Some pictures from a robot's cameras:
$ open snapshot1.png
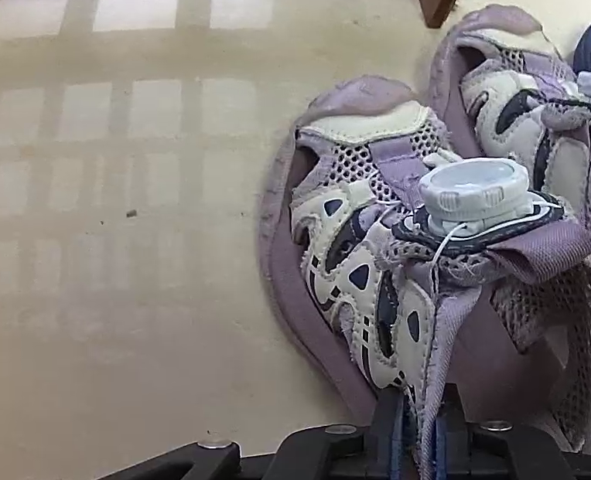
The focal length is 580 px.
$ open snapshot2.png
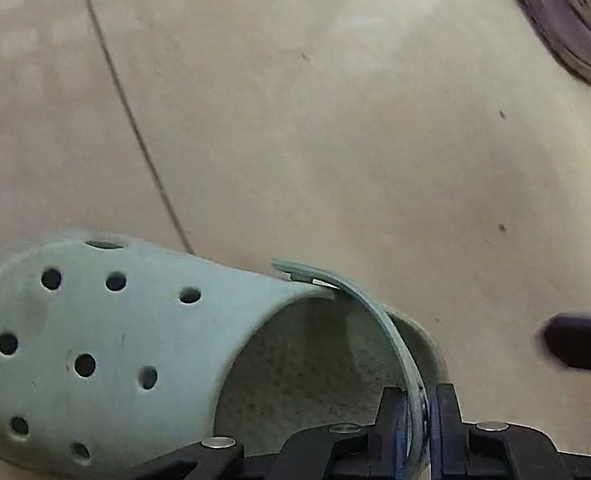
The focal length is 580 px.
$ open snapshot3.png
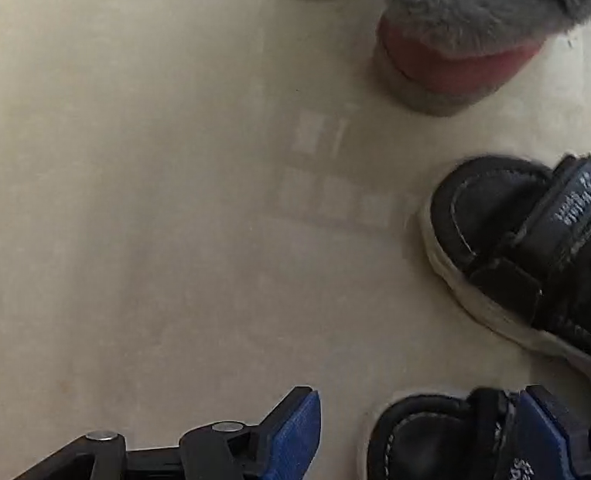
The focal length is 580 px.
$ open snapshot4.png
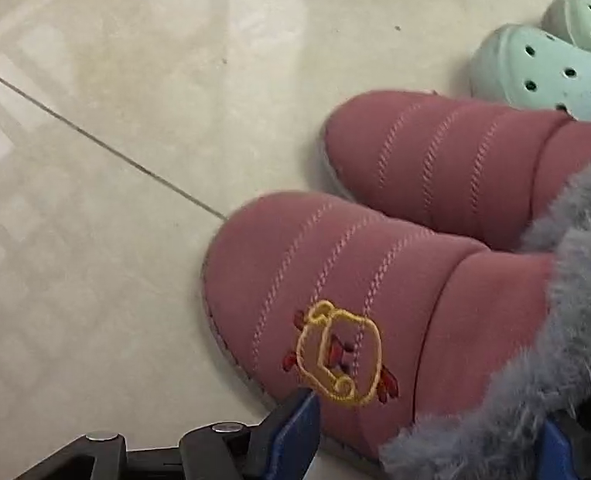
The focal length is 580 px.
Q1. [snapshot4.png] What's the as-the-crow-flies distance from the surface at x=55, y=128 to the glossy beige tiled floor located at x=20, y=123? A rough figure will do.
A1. Straight line: 23 millimetres.

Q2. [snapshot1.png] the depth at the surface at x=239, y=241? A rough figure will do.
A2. About 219 millimetres from the camera.

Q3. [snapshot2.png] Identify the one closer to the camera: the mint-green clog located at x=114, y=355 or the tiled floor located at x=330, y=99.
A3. The mint-green clog is the nearer one.

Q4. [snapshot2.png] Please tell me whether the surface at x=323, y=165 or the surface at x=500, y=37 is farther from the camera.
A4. The surface at x=500, y=37, it's more distant.

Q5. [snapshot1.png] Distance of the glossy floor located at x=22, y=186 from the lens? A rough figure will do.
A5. 217 millimetres or so.

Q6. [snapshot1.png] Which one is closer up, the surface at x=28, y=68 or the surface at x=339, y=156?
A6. The surface at x=339, y=156.

